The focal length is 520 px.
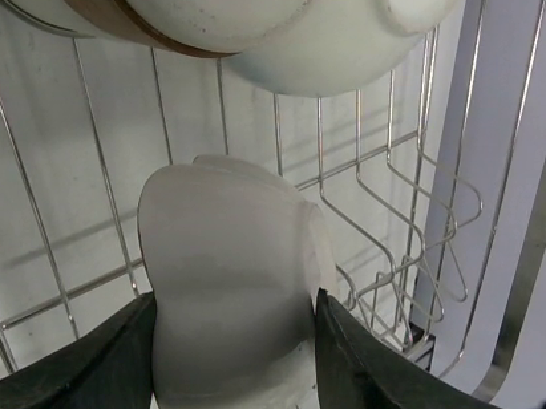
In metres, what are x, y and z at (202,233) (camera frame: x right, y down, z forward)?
(-0.019, 0.008, 0.136)

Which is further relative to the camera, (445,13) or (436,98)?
(436,98)

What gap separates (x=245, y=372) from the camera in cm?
13.6

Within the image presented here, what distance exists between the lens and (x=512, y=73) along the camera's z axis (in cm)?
41.0

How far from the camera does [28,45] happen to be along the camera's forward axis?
7.60 inches

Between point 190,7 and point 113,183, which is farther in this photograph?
point 113,183

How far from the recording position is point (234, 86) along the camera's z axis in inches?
10.41

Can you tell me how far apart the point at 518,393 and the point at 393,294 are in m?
0.173

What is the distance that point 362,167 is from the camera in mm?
362

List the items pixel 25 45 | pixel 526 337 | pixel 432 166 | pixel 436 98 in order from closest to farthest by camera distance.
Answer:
1. pixel 25 45
2. pixel 436 98
3. pixel 432 166
4. pixel 526 337

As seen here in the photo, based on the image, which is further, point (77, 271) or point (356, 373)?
point (77, 271)

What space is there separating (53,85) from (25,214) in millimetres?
54

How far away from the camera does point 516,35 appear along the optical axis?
1.312 feet

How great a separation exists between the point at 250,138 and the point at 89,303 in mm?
119

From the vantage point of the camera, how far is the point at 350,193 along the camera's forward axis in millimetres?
364

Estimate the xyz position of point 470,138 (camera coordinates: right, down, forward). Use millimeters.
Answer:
(166, -55, 450)

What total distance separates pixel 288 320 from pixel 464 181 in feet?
1.185

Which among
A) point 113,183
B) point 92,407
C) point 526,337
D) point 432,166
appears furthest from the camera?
point 526,337

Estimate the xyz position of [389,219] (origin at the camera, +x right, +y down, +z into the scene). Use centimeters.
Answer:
(9.1, 1.2, 41.2)

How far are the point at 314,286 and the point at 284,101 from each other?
0.165 meters

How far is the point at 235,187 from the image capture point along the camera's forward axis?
0.476 ft

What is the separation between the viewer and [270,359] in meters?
0.138

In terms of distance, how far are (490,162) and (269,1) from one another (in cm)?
37.2
